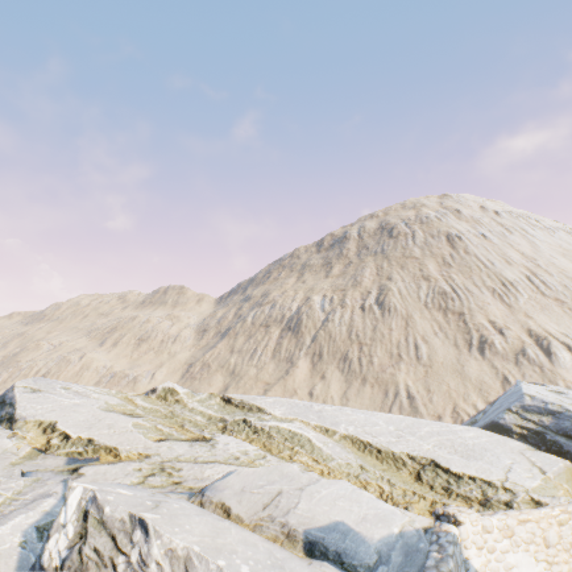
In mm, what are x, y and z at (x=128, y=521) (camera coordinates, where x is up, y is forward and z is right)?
(-3557, 6391, -2407)

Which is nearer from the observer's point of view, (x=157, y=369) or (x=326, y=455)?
(x=326, y=455)

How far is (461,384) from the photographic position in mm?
47575

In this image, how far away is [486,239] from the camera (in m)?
76.0

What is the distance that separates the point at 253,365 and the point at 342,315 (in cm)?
1498

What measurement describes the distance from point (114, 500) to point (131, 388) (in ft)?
200

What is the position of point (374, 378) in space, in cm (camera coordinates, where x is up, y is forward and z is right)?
(-1070, 5113, 995)

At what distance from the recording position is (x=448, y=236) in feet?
252

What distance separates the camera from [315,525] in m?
8.87

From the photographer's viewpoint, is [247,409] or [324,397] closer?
[247,409]

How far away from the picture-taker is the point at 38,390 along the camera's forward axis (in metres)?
14.8

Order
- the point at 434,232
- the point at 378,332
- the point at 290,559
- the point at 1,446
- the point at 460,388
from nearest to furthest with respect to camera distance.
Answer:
the point at 290,559 < the point at 1,446 < the point at 460,388 < the point at 378,332 < the point at 434,232

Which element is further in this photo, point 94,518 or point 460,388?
point 460,388

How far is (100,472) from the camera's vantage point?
36.1ft

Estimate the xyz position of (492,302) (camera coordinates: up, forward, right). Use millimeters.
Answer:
(-2096, 59880, 26961)

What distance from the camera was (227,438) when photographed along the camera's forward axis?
14.2 meters

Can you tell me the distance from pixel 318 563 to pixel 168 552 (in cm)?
300

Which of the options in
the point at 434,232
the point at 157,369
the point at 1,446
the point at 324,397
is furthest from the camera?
the point at 434,232

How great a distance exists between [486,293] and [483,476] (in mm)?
51628

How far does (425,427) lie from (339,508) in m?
9.77

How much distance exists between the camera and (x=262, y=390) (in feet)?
179

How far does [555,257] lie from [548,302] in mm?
16575

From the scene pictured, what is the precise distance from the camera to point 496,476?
15171mm
